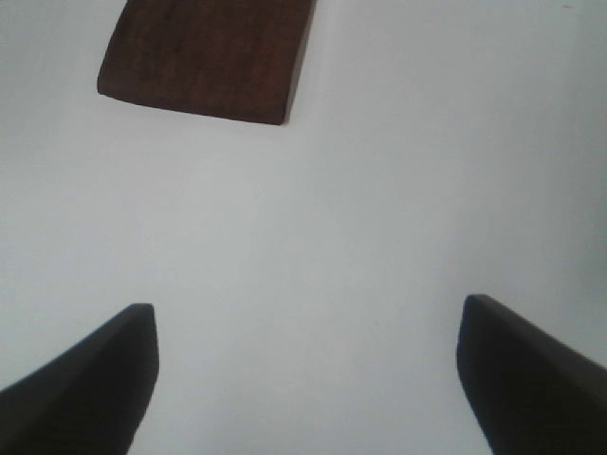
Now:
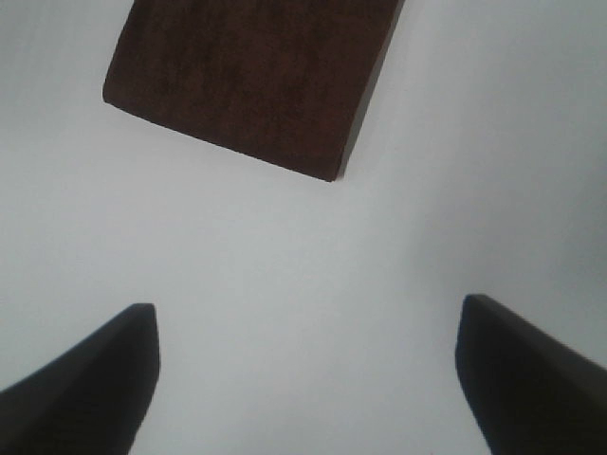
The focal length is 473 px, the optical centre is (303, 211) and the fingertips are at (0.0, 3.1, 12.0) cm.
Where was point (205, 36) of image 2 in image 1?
[176, 34]
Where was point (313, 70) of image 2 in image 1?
[258, 46]
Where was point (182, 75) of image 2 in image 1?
[160, 65]
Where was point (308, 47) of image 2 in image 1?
[253, 31]
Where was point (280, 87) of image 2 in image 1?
[234, 62]
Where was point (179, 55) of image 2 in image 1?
[157, 51]
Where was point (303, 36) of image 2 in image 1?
[249, 24]
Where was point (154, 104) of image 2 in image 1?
[138, 90]
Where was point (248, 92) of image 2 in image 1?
[211, 69]
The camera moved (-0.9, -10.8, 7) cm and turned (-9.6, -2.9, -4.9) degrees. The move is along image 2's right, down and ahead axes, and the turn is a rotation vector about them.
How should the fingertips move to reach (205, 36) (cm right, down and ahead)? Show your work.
Match in image 1: (176, 34)
Lens distortion: small
With the camera's turn undone = (176, 34) rotated by (9.6, 2.9, 4.9) degrees = (212, -71)
Disparity in y = -71 − 36 = -107 px
Pixels from centre = -71 − 211 = -282 px
Depth = (focal length × move down − pixels from centre × move ahead) / disparity = (473 × (-10.8) − (-282) × 7) / (-107) = (-5108.4 − (-1974)) / (-107) = -3134.4 / (-107) = 29.3 cm
Right of the camera ≈ -6.0 cm
Down from the camera ≈ -10.7 cm
Offset = (right, down, depth) − fingertips = (-6.0, -10.7, 29.3) − (0.0, 3.1, 12.0) = (-6.0, -13.8, 17.3) cm
Is that point where the fingertips would close? no
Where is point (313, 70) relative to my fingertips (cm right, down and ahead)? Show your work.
Match in image 1: (258, 46)
Lens distortion: small
With the camera's turn undone = (258, 46) rotated by (9.6, 2.9, 4.9) degrees = (298, -51)
Disparity in y = -51 − 70 = -121 px
Pixels from centre = -51 − 211 = -262 px
Depth = (focal length × move down − pixels from centre × move ahead) / disparity = (473 × (-10.8) − (-262) × 7) / (-121) = (-5108.4 − (-1834)) / (-121) = -3274.4 / (-121) = 27.1 cm
Right of the camera = (x − centre x) × depth / focal length = (313 − 303) × 27.1 / 473 = 0.6 cm
Down from the camera = (y − centre y) × depth / focal length = (70 − 211) × 27.1 / 473 = -8.1 cm
Offset = (right, down, depth) − fingertips = (0.6, -8.1, 27.1) − (0.0, 3.1, 12.0) = (0.6, -11.2, 15.1) cm
Is that point where the fingertips would close? no
